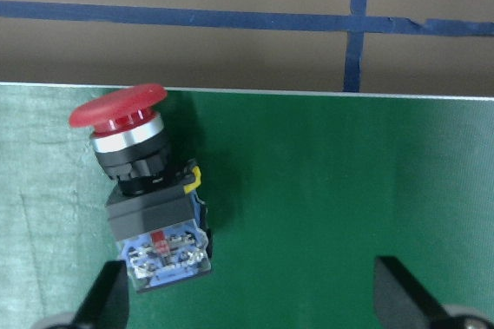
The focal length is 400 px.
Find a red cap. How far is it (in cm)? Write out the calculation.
Location: (122, 109)
Edges: (73, 126), (166, 95)
Size in pixels = sqrt((166 - 73)^2 + (126 - 95)^2) = 98 px
Real size ≈ 3.9 cm
Depth = focal length * real size / size in pixels = 400 * 3.9 / 98 = 15.9 cm
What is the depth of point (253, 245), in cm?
18.4
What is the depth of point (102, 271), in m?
0.135
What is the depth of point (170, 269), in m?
0.163
